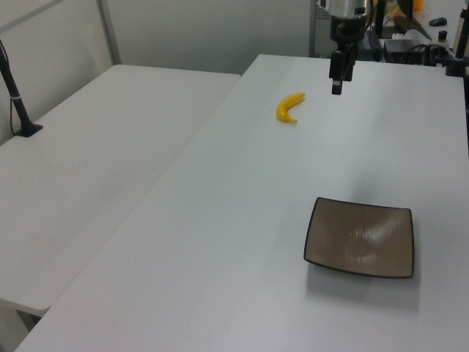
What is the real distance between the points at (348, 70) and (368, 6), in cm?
17.5
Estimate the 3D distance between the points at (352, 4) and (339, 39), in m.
0.081
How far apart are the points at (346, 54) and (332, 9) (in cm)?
10.1
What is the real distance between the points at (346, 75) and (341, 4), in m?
0.205
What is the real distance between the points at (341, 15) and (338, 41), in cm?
5.8
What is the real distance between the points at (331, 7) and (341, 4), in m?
0.029
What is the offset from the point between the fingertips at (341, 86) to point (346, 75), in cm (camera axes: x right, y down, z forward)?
1.9, -3.2, 2.6
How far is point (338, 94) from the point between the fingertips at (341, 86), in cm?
5.0
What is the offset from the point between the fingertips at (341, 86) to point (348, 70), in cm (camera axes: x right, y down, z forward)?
2.0, -4.5, 1.7
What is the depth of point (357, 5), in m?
0.931
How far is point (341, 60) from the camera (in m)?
0.971
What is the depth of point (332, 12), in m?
0.965
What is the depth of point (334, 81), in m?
1.016
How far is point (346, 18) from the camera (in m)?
0.959
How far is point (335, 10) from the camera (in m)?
0.953
